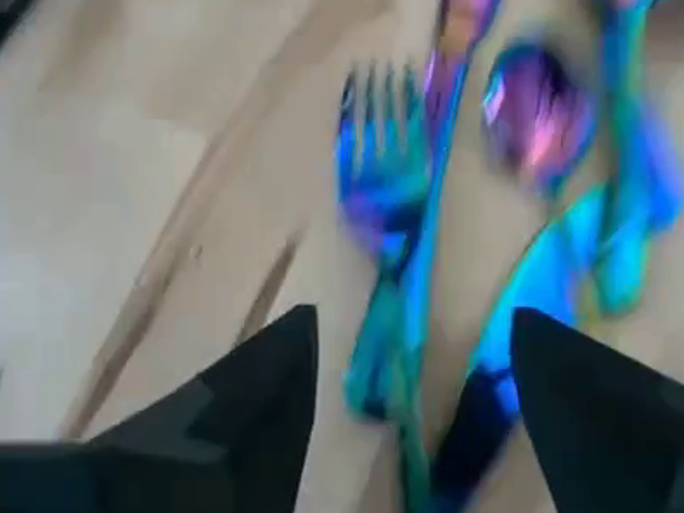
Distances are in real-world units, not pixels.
The distance from point 253,4 to point 168,188 is 74 millimetres.
In this image, the depth of point 262,227 is roughly 179 millimetres.
When point 480,352 and point 248,85 are compared by distance to the camera, the closer is point 480,352.
Measured in 3D, the distance from point 248,85 to point 529,278 is 113 millimetres.
The vector from point 480,352 to point 262,227 has a length of 76 millimetres.
In this image, the depth of point 529,278 is roughly 153 millimetres.
Point 168,188 has a depth from the camera of 188 millimetres.
Of point 461,344 and point 253,4, the camera is farther from point 253,4.
